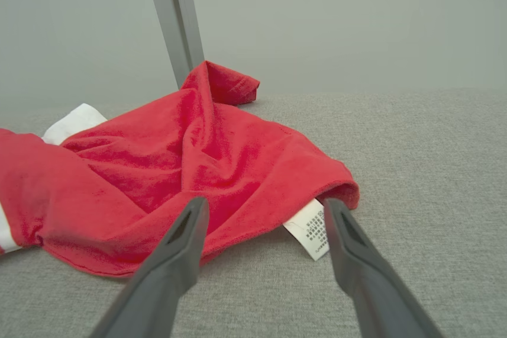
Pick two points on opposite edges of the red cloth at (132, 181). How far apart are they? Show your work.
Real size ~ 22.2 cm
Edge pixels: (5, 217), (302, 135)
Apparent size = sqrt((302 - 5)**2 + (217 - 135)**2) = 308 px
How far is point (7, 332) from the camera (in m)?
0.158
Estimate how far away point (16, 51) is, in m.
0.652
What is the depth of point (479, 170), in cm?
22.9
